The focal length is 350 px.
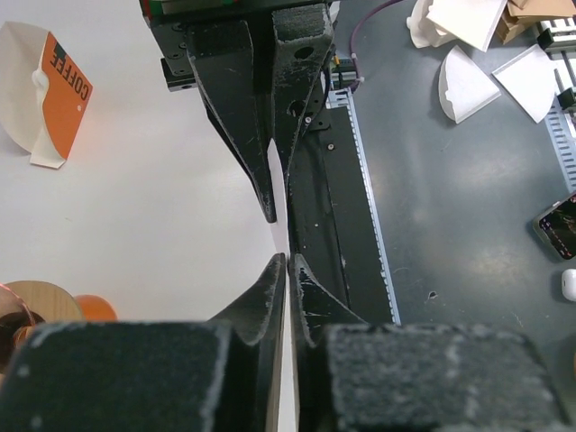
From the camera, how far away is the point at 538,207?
0.56m

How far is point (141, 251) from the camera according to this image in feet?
1.67

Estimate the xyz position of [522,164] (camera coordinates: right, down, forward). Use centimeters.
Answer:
(39.1, -8.6, 58.0)

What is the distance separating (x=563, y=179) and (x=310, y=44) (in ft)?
2.10

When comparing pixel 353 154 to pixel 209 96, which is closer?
pixel 209 96

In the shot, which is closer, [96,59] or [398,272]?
[398,272]

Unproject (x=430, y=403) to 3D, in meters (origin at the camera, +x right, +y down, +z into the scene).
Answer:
(0.012, 0.016, 0.030)

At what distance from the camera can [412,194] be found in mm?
555

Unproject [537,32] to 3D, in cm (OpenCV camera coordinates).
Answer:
(46.0, -33.7, 64.2)

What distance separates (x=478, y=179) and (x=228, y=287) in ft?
1.42

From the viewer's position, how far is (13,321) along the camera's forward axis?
0.35m

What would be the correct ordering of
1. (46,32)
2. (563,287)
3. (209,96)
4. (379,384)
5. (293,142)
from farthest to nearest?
(563,287)
(46,32)
(293,142)
(209,96)
(379,384)

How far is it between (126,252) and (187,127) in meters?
0.21

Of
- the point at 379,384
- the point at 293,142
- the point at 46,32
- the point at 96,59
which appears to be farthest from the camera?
the point at 96,59

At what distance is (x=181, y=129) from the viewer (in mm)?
555

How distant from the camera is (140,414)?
0.097 feet

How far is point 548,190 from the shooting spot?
572 millimetres

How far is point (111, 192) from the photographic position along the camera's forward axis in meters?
0.53

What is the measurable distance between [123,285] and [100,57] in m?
0.37

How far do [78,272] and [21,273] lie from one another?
0.256ft

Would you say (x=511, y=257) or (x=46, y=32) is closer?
(x=46, y=32)

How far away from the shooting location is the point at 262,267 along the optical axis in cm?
51.5
